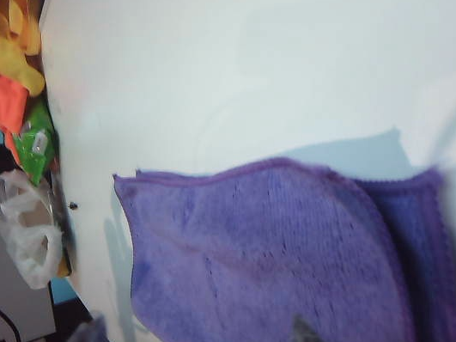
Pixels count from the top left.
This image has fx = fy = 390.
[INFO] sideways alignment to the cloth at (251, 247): Right by 1.4 cm
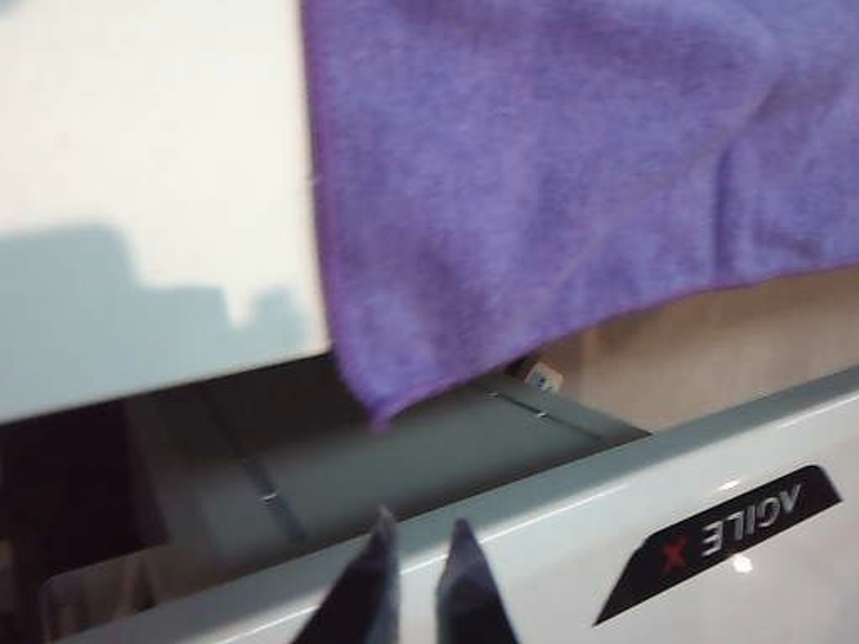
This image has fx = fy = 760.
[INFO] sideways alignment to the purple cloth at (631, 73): Right by 4.7 cm
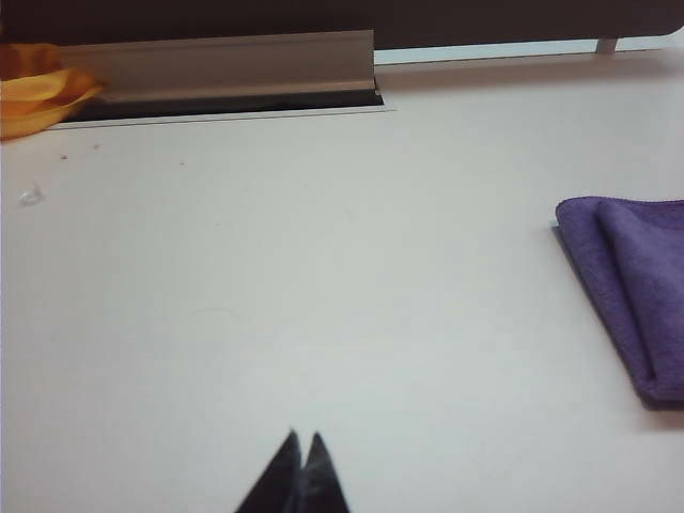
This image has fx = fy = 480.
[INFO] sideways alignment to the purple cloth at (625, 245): Right by 16.6 cm
